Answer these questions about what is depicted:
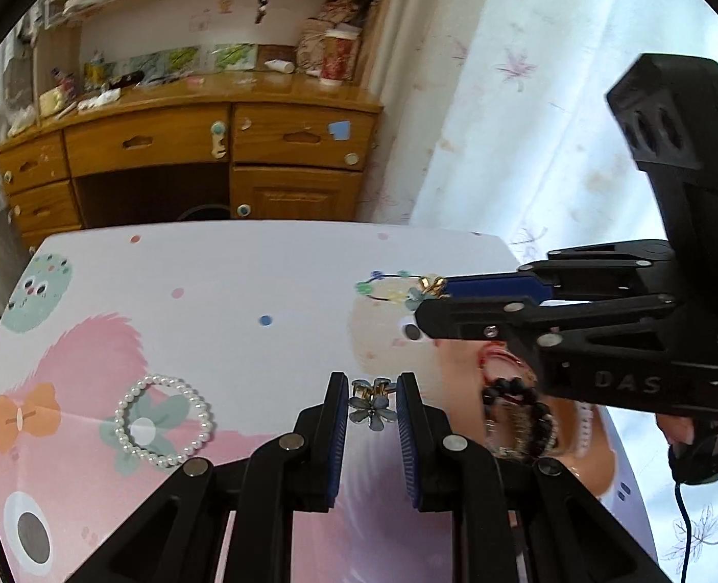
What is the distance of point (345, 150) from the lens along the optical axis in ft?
2.335

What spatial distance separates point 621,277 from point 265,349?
239mm

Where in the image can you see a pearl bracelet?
(165, 430)

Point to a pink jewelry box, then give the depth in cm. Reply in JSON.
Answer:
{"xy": [527, 417], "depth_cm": 21.3}

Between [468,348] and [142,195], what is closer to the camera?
[468,348]

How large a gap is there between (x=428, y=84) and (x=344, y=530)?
24.78 inches

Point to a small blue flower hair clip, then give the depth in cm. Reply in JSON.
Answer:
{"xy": [372, 407], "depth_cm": 12.5}

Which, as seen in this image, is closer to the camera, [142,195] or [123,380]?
[123,380]

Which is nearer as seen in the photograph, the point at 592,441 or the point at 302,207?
the point at 592,441

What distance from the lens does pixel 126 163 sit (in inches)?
23.05

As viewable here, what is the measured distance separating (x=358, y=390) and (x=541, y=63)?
18.55 inches

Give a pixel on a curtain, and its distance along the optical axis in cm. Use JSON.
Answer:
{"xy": [522, 111], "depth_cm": 35.0}

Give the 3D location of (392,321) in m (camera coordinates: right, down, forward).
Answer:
(0.031, 0.027, 0.282)

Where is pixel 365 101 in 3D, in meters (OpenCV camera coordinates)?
(0.013, -0.448, 0.645)

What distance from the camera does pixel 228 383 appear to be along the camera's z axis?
0.687ft

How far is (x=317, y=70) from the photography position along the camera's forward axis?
838mm

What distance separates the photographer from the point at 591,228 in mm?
275

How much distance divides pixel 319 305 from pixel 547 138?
37.9cm

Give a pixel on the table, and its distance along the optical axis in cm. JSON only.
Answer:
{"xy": [246, 274], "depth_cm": 28.8}

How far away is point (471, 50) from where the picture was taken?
315 mm

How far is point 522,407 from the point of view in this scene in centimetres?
21.9

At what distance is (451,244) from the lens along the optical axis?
39.6cm
